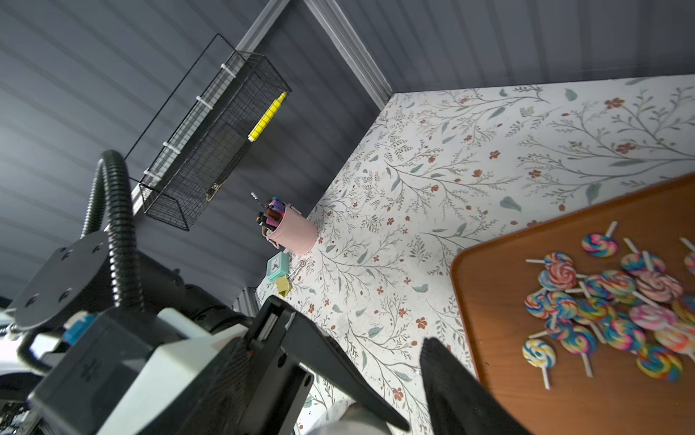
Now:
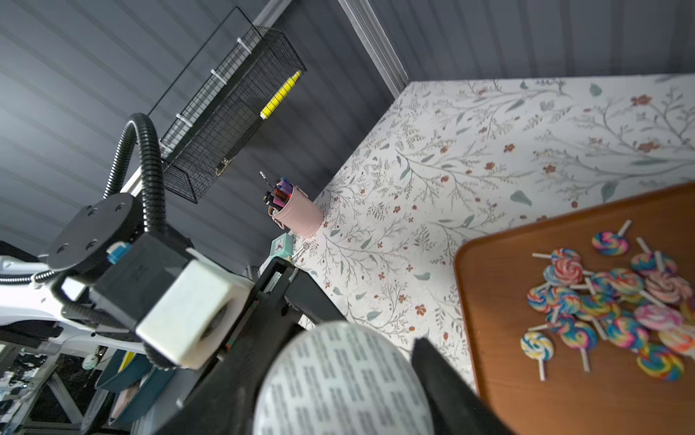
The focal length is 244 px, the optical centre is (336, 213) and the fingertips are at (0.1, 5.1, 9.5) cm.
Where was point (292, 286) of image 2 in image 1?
[289, 335]
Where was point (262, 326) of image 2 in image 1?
[256, 383]
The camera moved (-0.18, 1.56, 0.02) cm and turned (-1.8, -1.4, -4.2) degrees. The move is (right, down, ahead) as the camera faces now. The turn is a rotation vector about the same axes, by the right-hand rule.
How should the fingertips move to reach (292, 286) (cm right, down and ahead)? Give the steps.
In image 1: (289, 335)
Lens distortion: small, but non-square pixels can throw off triangulation
Depth ~ 16.3 cm
Right of the camera ~ -3.0 cm
Down from the camera ~ 4.5 cm
Offset = (right, down, depth) - fingertips = (-3.0, 4.5, 16.3) - (0.1, 5.1, 9.5) = (-3.1, -0.6, 6.8) cm
If I closed now, would that point be between the fingertips? no
